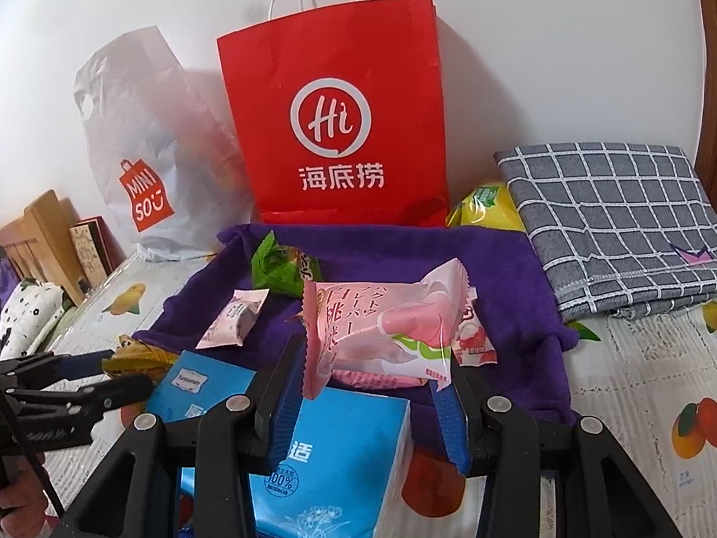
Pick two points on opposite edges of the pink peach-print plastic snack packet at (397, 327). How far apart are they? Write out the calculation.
True size ≈ 5.1 cm
Endpoints: (307, 334), (459, 323)
Size in the image = √((459 - 307)² + (334 - 323)²) = 152 px
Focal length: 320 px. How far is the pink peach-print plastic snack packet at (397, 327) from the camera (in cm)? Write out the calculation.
Depth = focal length · true size / size in the image = 320 · 5.1 / 152 = 10.7 cm
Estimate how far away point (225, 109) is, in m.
0.395
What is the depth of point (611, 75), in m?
0.284
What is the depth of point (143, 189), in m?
0.343
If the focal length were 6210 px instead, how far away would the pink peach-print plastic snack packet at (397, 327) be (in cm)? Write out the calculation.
Depth = focal length · true size / size in the image = 6210 · 5.1 / 152 = 208.4 cm
